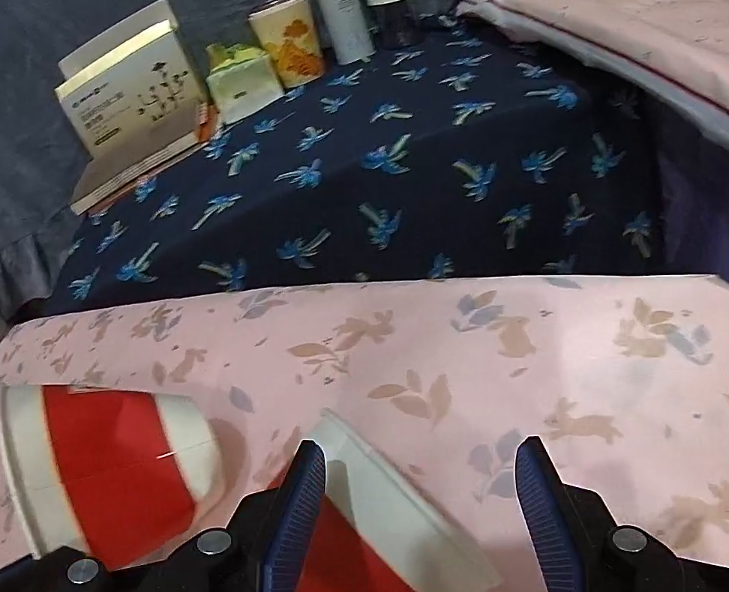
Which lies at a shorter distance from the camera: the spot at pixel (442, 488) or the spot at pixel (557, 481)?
the spot at pixel (557, 481)
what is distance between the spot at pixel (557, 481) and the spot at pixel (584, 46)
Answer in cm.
43.0 centimeters
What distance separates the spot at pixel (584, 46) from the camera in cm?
36.7 centimeters
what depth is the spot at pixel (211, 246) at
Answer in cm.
42.0 centimeters
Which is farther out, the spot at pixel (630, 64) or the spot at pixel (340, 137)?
the spot at pixel (340, 137)
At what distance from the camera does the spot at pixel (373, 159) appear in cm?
41.4 centimeters
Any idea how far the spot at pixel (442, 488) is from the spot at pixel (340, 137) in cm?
39.3 centimeters
